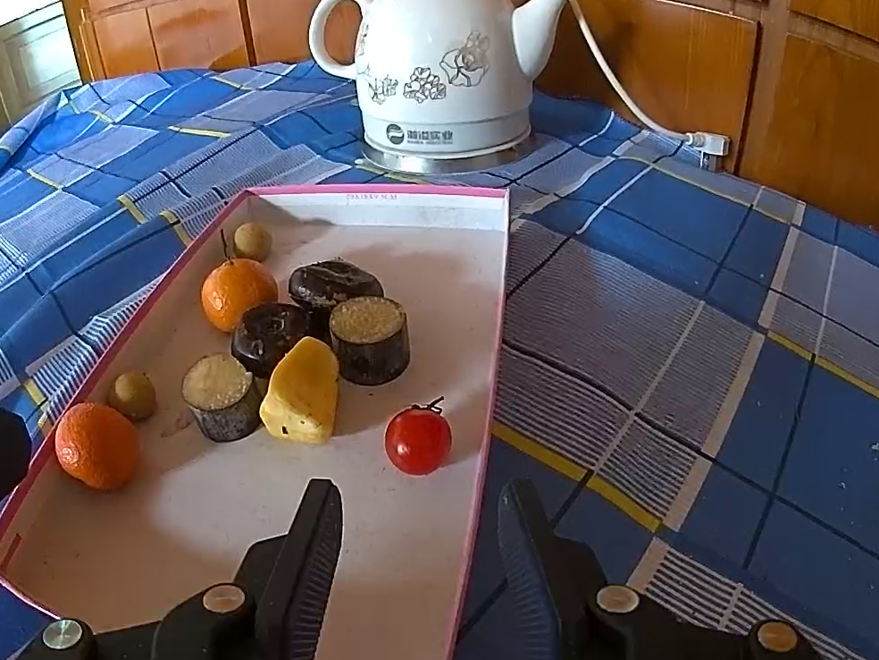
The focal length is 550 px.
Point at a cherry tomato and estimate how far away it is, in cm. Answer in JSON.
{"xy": [418, 439], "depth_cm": 20.3}
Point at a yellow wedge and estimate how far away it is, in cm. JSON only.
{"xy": [302, 403], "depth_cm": 21.2}
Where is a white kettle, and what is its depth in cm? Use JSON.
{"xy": [431, 63], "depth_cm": 36.9}
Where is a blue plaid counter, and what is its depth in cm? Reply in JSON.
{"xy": [789, 403], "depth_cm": 23.8}
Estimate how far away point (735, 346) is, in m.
0.268
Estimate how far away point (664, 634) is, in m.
0.067
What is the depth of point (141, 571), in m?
0.186
